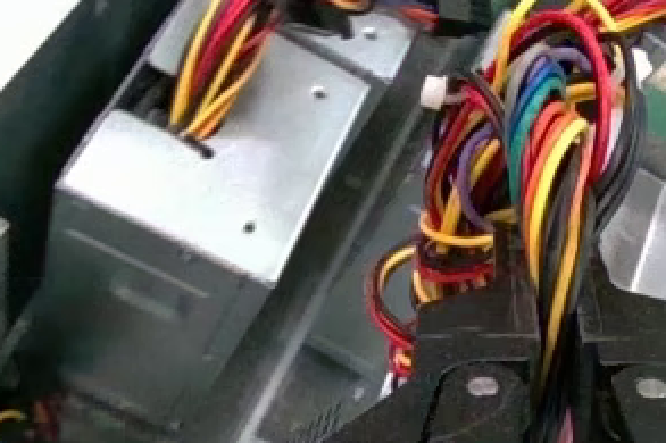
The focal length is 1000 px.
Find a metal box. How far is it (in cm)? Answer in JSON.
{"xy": [176, 219], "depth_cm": 25.7}
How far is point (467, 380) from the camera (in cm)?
11.6
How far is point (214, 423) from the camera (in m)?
0.375
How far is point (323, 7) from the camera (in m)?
0.250
